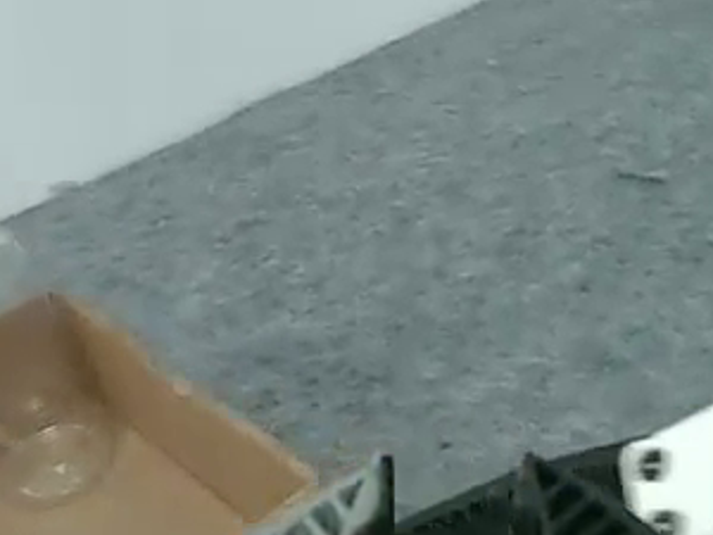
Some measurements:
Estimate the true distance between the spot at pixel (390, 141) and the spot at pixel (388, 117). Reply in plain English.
~2.5 centimeters
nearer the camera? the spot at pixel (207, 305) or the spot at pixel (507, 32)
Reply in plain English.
Pretty sure it's the spot at pixel (207, 305).
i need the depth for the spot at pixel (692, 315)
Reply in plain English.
It's roughly 46.4 centimeters from the lens.
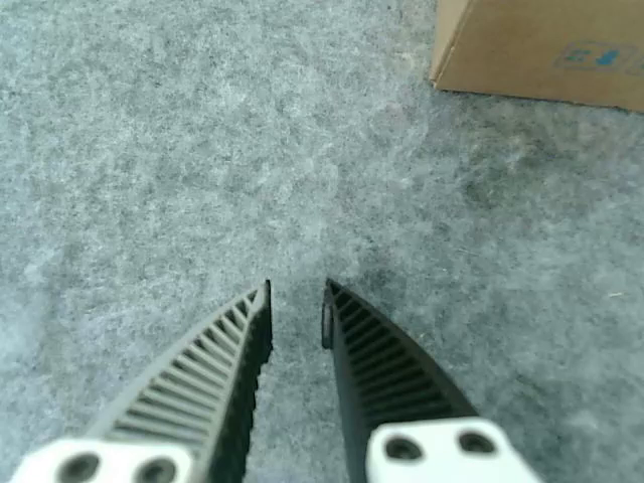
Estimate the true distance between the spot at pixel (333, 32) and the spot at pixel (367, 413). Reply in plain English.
~15.1 centimeters
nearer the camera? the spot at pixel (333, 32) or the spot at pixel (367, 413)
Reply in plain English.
Pretty sure it's the spot at pixel (367, 413).
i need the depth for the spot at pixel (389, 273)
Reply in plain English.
It's roughly 16.3 centimeters from the lens.
